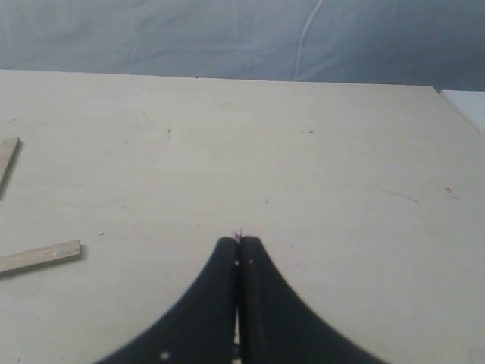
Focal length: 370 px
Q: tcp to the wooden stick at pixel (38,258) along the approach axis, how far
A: 7.0 in
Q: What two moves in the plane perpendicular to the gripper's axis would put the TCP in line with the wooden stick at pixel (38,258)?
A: left by 6.8 in and down by 4.6 in
